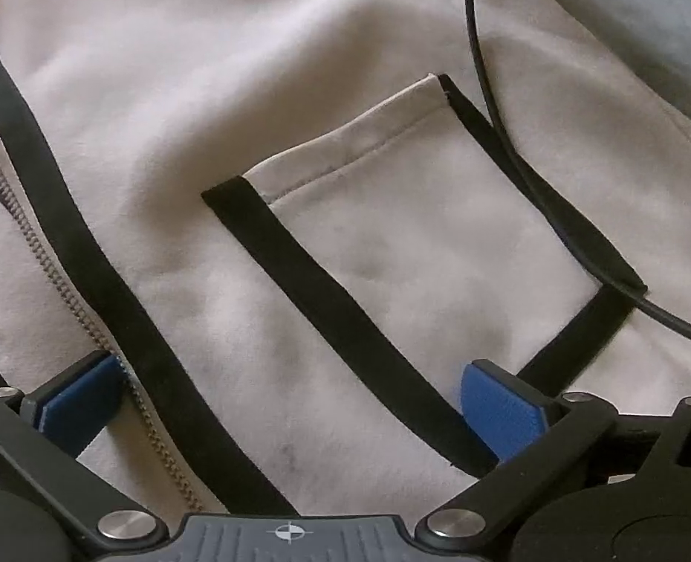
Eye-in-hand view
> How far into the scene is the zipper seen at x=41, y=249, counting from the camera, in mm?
149 millimeters
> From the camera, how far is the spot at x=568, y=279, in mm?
184 millimeters
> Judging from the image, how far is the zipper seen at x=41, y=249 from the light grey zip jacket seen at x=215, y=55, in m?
0.103 meters
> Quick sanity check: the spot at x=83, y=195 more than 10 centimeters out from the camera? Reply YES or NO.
YES
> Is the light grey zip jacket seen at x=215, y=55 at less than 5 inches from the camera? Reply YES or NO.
NO
